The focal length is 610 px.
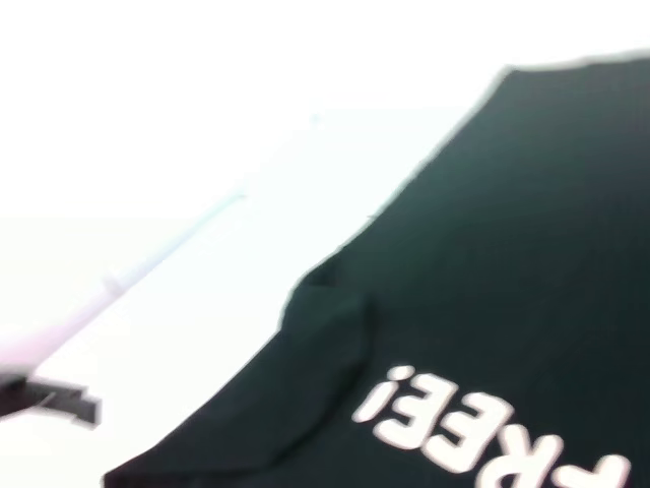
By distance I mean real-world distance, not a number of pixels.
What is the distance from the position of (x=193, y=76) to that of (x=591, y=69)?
499 millimetres

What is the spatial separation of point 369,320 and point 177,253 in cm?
39.6

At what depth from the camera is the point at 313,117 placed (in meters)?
0.96

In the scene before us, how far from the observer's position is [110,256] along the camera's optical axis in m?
0.82

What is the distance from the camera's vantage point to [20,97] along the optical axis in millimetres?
725

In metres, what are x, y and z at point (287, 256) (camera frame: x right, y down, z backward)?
(-0.047, 0.012, -0.670)

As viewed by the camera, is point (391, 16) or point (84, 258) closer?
point (84, 258)

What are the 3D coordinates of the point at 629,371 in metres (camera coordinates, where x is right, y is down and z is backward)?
(0.173, 0.073, -0.361)

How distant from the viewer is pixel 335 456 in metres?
0.41

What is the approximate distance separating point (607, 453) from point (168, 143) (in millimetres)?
675

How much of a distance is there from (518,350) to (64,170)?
60.0cm

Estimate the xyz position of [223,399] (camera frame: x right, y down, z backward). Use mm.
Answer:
(-88, 127, -508)

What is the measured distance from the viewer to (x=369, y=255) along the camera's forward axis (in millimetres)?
587

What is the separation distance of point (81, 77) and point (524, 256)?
0.57 m

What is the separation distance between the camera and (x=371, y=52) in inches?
39.77

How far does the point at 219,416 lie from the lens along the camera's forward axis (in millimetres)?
492

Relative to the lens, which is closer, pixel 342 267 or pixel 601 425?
pixel 601 425

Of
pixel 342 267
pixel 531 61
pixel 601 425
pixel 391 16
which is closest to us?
pixel 601 425

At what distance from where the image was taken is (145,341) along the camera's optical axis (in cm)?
66.3

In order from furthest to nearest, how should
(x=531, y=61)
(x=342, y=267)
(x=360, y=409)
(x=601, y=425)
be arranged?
(x=531, y=61) → (x=342, y=267) → (x=360, y=409) → (x=601, y=425)

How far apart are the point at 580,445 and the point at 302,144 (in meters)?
0.67

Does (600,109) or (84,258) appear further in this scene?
(84,258)

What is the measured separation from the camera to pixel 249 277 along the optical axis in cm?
67.1
